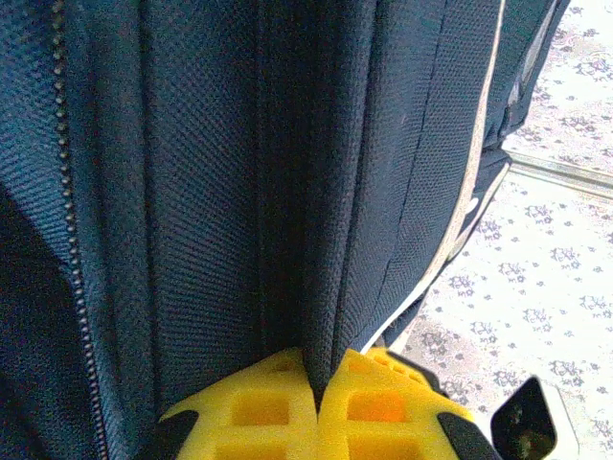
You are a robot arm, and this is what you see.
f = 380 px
Q: What is the distance between the camera and the point at 72,240 in centimetres? Digits only.
A: 5.4
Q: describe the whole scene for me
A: A dark navy fabric item with seams, a zip and pale piping, probably a bag, fills most of the view. Yellow gripper fingers at the bottom are up against the fabric. On the right is a pale surface with a small purplish floral pattern, and a black and white object sits in the lower right corner.
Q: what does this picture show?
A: A close-up of yellow gripper fingers at a dark navy fabric item that looks like a bag, with a pale floral-patterned surface beside it.
Q: Compute the depth of the point at 528,387 in camera coordinates. (in centimetres) Digits only.
A: 16.8
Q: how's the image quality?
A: Grainy, with the right side overexposed
